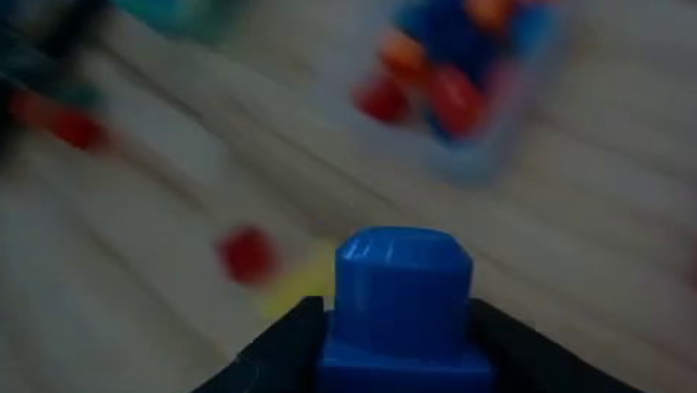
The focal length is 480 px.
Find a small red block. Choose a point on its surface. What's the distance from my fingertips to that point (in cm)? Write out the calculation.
Where the fingertips would meet: pixel (398, 316), depth ≈ 10.9 cm
Small red block: pixel (247, 250), depth ≈ 34.3 cm
Forward = object depth - fingertip depth = 34.3 - 10.9 = 23.4 cm
Right of the fingertips ≈ -8.5 cm
Down from the fingertips ≈ -0.7 cm
Straight-line distance = √(forward² + right² + down²) = √(23.4² + (-8.5)² + (-0.7)²) = 24.9 cm
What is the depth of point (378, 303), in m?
0.084
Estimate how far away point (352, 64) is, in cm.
39.7
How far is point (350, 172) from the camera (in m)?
0.359
